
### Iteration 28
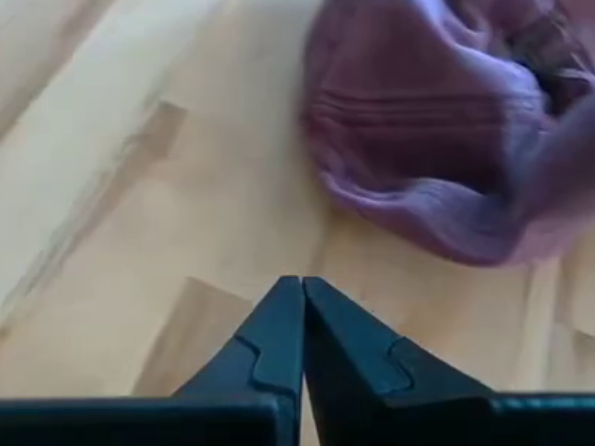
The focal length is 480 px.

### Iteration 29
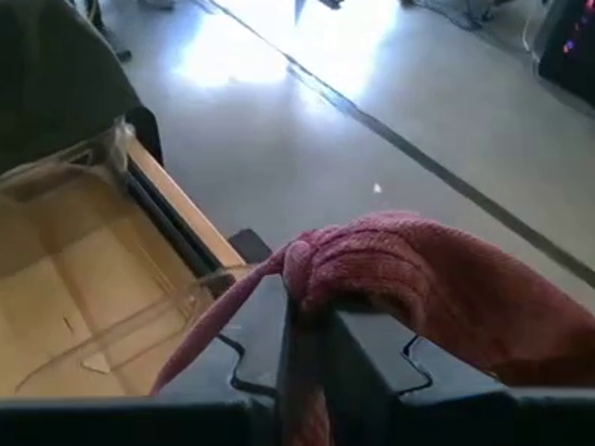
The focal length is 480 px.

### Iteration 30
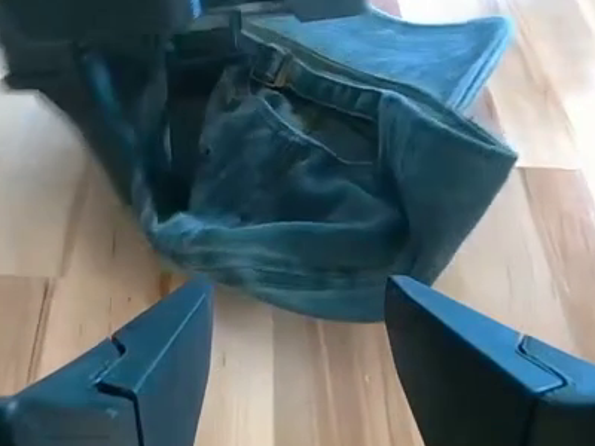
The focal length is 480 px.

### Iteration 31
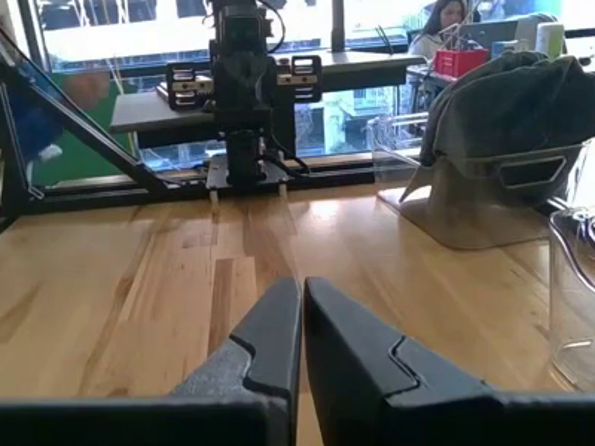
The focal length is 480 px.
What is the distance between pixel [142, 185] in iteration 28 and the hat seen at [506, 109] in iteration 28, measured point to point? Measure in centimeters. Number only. 13.5
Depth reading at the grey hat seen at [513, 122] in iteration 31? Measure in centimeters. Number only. 52.5
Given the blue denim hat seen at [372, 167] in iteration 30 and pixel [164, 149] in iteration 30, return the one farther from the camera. blue denim hat seen at [372, 167] in iteration 30
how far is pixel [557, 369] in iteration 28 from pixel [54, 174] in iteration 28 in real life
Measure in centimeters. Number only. 20.0
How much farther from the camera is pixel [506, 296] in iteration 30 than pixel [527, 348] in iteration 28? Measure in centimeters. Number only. 4.0
